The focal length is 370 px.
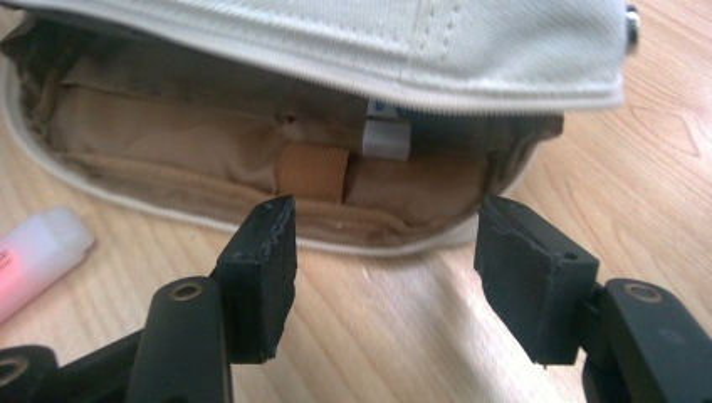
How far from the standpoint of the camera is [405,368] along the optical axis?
4.79 inches

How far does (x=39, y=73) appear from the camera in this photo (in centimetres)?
16.5

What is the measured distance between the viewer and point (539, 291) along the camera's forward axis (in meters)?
0.070

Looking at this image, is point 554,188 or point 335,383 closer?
point 335,383

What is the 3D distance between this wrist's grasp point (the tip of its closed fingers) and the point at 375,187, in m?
0.030

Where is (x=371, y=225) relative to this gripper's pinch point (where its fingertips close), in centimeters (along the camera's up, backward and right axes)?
(-0.3, -2.2, -0.3)

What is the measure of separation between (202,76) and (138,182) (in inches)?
2.20

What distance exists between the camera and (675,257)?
131 mm

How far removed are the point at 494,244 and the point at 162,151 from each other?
138 mm

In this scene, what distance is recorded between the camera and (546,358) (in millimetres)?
71

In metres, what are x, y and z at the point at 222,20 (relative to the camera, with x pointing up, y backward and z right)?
(0.046, -0.094, -0.034)

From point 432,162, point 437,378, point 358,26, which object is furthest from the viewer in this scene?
point 432,162

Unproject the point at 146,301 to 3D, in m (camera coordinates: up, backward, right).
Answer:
(-0.038, -0.136, -0.078)

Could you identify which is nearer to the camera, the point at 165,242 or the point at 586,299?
the point at 586,299

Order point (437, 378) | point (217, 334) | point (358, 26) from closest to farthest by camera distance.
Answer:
point (217, 334)
point (358, 26)
point (437, 378)

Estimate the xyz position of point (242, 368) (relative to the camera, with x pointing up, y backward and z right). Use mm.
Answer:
(-57, -124, -39)

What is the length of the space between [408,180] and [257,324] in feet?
0.285

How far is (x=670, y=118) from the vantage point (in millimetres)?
154

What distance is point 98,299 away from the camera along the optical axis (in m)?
0.137

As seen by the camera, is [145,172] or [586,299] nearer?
[586,299]

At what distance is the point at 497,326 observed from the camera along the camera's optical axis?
125mm

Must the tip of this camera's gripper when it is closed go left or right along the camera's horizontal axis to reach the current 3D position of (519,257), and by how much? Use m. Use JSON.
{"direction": "right", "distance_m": 0.026}

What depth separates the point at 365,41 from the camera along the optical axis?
0.084m

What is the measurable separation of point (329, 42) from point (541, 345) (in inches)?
3.14

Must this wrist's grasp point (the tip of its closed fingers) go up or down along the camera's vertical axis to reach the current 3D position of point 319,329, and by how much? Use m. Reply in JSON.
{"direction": "down", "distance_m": 0.039}

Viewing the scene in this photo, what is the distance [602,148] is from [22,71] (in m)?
0.252

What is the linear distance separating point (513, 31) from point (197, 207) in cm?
12.3
